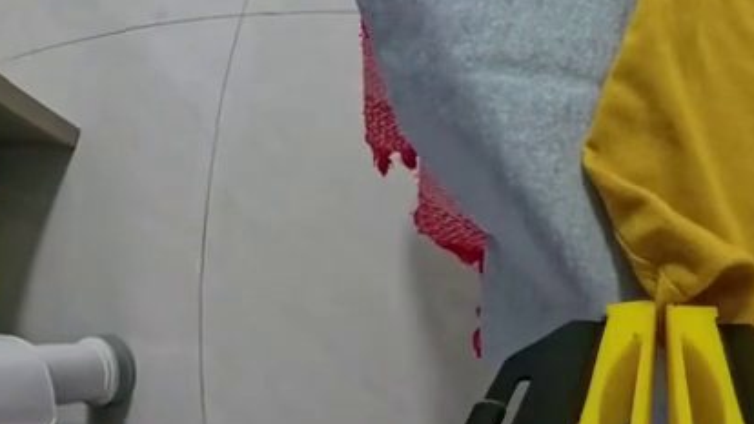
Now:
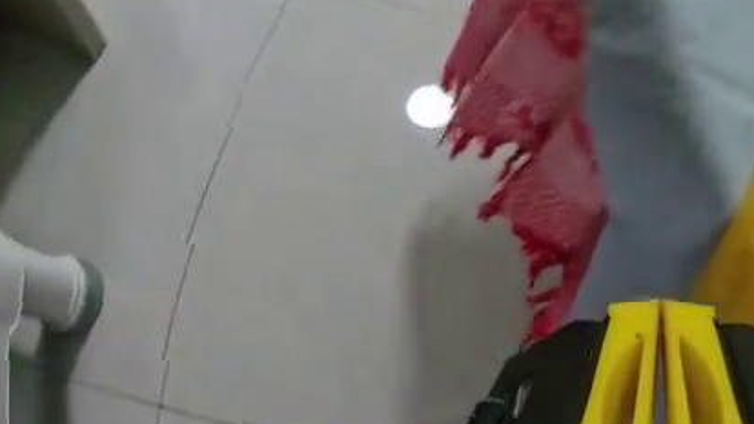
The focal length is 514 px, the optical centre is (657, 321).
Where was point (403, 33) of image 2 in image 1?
[349, 37]
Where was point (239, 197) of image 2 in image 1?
[235, 239]
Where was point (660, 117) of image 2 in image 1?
[463, 132]
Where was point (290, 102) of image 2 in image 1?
[262, 135]
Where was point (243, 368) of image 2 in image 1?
[276, 399]
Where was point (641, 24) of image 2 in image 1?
[412, 30]
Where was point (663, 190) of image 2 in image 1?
[501, 209]
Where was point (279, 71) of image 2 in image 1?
[244, 108]
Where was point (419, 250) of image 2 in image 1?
[417, 247]
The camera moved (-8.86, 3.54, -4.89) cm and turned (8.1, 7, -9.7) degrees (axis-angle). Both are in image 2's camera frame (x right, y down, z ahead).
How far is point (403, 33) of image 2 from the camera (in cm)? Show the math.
Match in image 1: (349, 37)
Lens distortion: too large to triangulate
Estimated depth ≈ 89.1 cm
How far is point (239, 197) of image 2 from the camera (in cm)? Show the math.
Match in image 1: (235, 239)
Lens distortion: too large to triangulate
Estimated depth ≈ 73.0 cm
